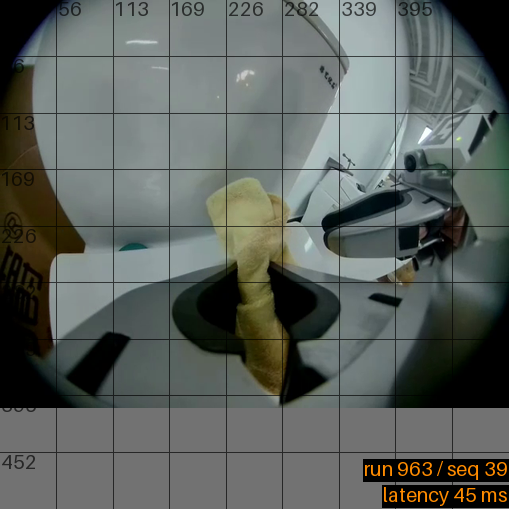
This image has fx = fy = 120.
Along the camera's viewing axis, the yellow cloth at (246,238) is 91 millimeters out.
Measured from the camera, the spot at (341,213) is 125 millimeters away.
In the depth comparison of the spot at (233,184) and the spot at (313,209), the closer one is the spot at (233,184).
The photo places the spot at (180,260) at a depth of 102 millimeters.
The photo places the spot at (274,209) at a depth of 107 millimeters.
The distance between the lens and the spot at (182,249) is 111 millimeters.
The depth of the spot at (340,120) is 460 millimeters.
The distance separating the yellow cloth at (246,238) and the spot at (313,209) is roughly 692 millimeters.
